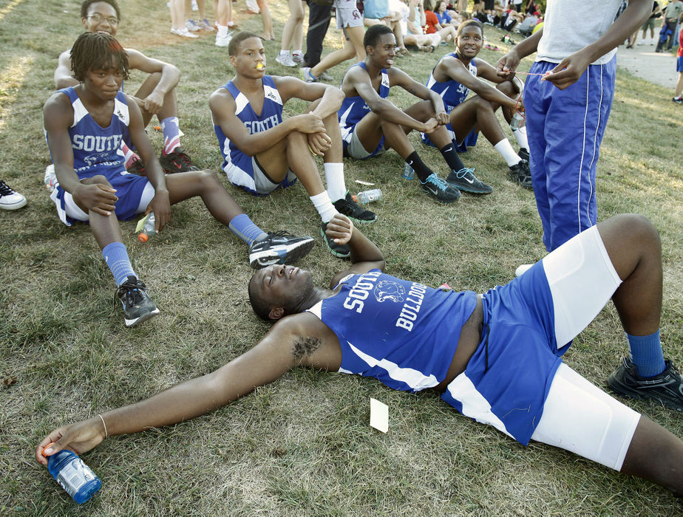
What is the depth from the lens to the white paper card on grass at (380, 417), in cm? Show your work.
Opposite edges: (370, 398), (385, 433)
Real span across the view ≈ 17.7 cm
Apparent span = √((385 - 370)² + (433 - 398)²) = 38 px
Focal length ≈ 440 px
Depth = focal length · real span / apparent span = 440 · 17.7 / 38 = 204.9 cm
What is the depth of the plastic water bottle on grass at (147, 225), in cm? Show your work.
Opposite edges: (147, 214), (147, 241)
Real span across the view ≈ 19.0 cm
Apparent span = 241 - 214 = 27 px
Depth = focal length · real span / apparent span = 440 · 19.0 / 27 = 309.6 cm
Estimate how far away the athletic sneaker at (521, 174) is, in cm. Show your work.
Opposite edges: (524, 159), (524, 188)
Real span across the view ≈ 29.4 cm
Apparent span = 188 - 159 = 29 px
Depth = focal length · real span / apparent span = 440 · 29.4 / 29 = 446.1 cm
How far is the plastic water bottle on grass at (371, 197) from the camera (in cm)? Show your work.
Opposite edges: (356, 199), (382, 193)
Real span across the view ≈ 23.7 cm
Apparent span = √((382 - 356)² + (199 - 193)²) = 27 px
Depth = focal length · real span / apparent span = 440 · 23.7 / 27 = 386.2 cm
